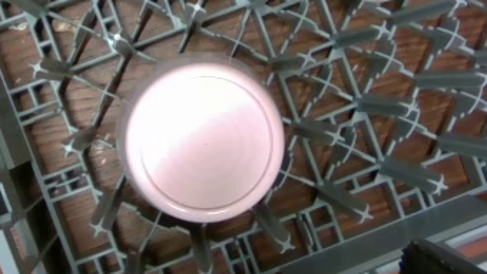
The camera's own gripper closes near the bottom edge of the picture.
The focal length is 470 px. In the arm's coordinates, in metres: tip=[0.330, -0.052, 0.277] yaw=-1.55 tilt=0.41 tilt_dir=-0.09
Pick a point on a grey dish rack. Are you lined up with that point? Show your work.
Grey dish rack: at (454, 95)
Going straight down, the gripper lands at: (161, 143)
Offset right in the image ≈ 0.238 m
Offset up in the image ≈ 0.028 m
Image right, in the arm's axes = (cos(yaw), sin(yaw)) = (cos(-1.55), sin(-1.55)) = (0.021, -1.000)
Image up, in the arm's axes = (-sin(yaw), cos(yaw)) = (1.000, 0.021)
Move = offset right × image right + offset up × image up = 0.238 × (0.021, -1.000) + 0.028 × (1.000, 0.021) = (0.033, -0.237) m
Goal = tip + move = (0.330, -0.052) + (0.033, -0.237) = (0.363, -0.289) m
Length of the move = √(0.033² + (-0.237)²) = 0.239 m
Lined up (within 0.02 m)? 0.239 ≥ 0.02, so no
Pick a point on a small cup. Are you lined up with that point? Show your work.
Small cup: at (199, 135)
Going straight down, the gripper lands at: (161, 143)
Offset right in the image ≈ 0.023 m
Offset up in the image ≈ 0.005 m
Image right, in the arm's axes = (cos(yaw), sin(yaw)) = (cos(-1.55), sin(-1.55)) = (0.021, -1.000)
Image up, in the arm's axes = (-sin(yaw), cos(yaw)) = (1.000, 0.021)
Move = offset right × image right + offset up × image up = 0.023 × (0.021, -1.000) + 0.005 × (1.000, 0.021) = (0.005, -0.023) m
Goal = tip + move = (0.330, -0.052) + (0.005, -0.023) = (0.335, -0.075) m
Length of the move = √(0.005² + (-0.023)²) = 0.024 m
Lined up (within 0.02 m)? 0.024 ≥ 0.02, so no
